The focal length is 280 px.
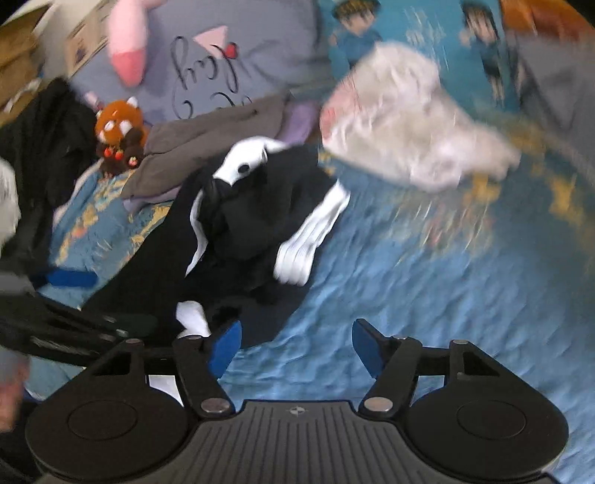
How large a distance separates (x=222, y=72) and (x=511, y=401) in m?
0.797

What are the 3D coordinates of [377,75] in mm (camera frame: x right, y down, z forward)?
(105, -246, 301)

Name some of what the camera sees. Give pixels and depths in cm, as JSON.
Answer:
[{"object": "red panda plush", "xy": [119, 130], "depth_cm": 59.2}, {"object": "rumpled white garment", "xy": [402, 123], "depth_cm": 29.7}]

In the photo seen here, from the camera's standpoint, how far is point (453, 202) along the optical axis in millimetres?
251

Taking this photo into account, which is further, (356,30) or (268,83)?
(268,83)

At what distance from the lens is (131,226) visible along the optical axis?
451mm

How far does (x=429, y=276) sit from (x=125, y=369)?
0.703 feet

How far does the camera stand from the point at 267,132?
32.6cm

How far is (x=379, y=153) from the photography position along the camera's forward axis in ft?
0.978

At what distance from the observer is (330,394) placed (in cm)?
17.3

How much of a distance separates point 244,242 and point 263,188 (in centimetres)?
5.2

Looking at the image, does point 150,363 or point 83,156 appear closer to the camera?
point 150,363

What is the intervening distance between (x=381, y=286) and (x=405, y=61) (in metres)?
0.340

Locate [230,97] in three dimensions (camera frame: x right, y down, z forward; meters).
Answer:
(-0.181, -0.429, 0.626)

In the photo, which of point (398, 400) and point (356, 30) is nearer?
point (398, 400)

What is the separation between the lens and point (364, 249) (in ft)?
0.806

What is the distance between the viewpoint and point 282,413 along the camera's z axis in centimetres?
5.4

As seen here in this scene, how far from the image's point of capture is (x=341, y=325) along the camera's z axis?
0.672ft
